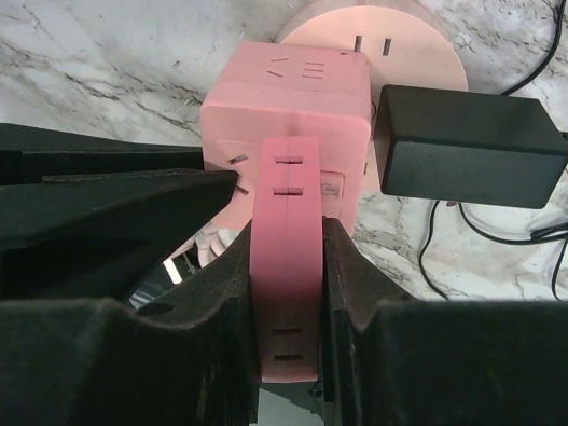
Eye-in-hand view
### The pink plug block at (286, 253) — how wide is it in reality, in inches?
0.7 in or so.

### I need to know which is nearer the camera, the black adapter at (448, 145) or the pink plug block at (286, 253).
Closer: the pink plug block

### what length is the pink plug block at (286, 253)
(in inches)
Approximately 2.8 in.

